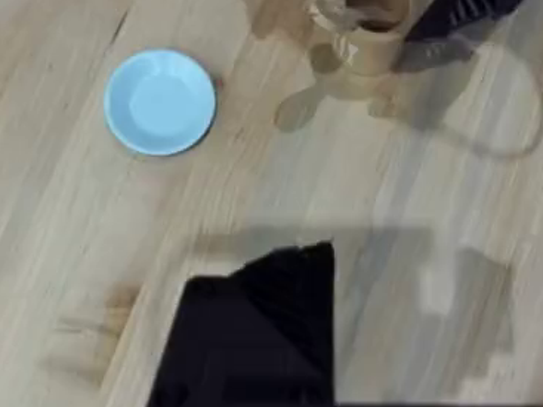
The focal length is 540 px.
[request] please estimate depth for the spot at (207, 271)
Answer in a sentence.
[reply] That's 15.6 inches.
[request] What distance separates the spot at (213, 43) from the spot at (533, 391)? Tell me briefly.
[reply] Approximately 13.9 inches.
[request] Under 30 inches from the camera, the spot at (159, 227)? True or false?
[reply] true
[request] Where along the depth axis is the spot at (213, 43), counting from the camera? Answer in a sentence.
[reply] It's about 16.6 inches away.
